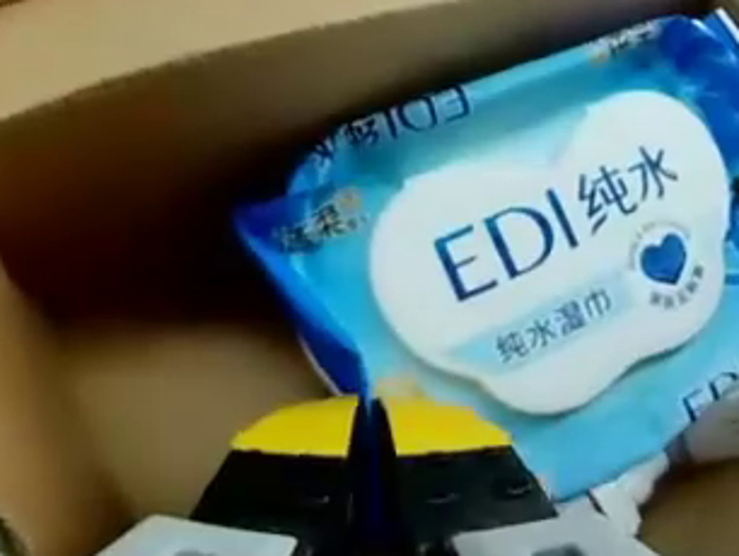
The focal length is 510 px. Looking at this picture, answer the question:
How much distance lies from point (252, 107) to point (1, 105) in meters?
0.06

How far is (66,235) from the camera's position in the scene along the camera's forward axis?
0.363 feet

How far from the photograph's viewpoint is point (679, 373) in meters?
0.12

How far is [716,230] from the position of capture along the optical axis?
12.4 cm

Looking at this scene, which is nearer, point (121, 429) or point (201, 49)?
point (201, 49)

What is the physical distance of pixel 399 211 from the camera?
0.405 feet

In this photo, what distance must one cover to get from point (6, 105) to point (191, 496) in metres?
0.11

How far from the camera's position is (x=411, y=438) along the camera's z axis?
9.7 centimetres

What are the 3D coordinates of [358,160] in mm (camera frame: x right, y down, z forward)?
(-3, -29, 124)

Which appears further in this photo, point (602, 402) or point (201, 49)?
point (602, 402)

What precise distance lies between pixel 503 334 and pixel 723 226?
7.6 cm

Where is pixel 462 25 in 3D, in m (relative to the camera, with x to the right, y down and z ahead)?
(0.024, -0.063, 0.116)

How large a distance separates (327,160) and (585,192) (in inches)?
2.64

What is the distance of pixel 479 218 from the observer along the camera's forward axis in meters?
0.12

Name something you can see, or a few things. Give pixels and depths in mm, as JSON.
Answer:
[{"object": "open cardboard shoe box", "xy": [102, 54], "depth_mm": 90}]

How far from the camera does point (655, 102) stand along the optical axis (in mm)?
128

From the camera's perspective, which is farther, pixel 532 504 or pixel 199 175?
pixel 199 175

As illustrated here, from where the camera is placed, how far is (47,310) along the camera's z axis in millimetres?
133
